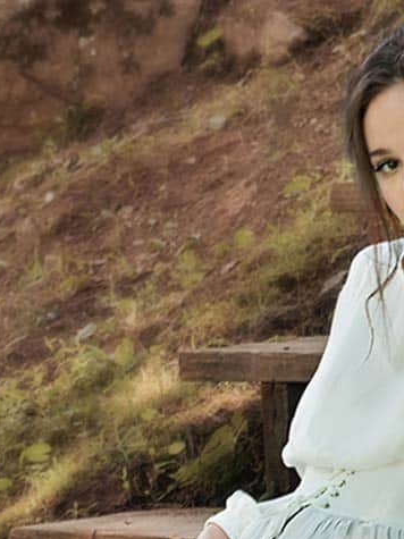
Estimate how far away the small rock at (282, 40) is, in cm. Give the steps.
Edge pixels: (296, 20), (261, 60)
Physical size ≈ 17.3 cm
Size in pixels = √((296 − 261)² + (60 − 20)²) = 53 px
Focal length ≈ 1620 px
Depth = focal length × physical size / size in pixels = 1620 × 17.3 / 53 = 528.8 cm
